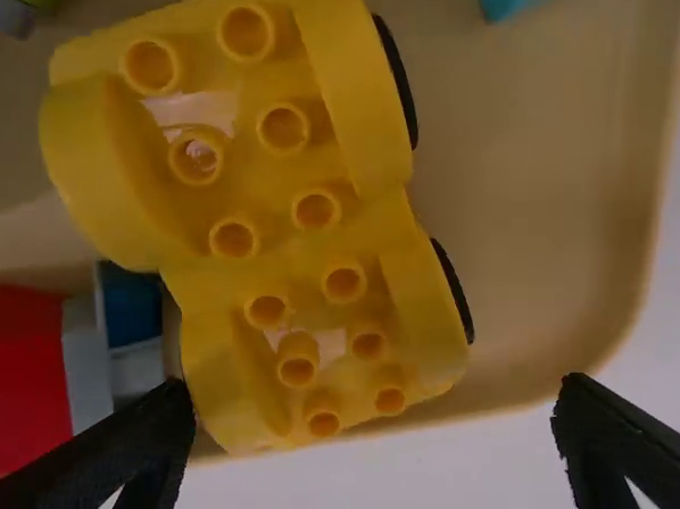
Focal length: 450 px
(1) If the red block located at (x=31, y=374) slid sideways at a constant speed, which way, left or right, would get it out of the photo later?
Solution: right
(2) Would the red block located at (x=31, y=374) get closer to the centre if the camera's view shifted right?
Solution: no
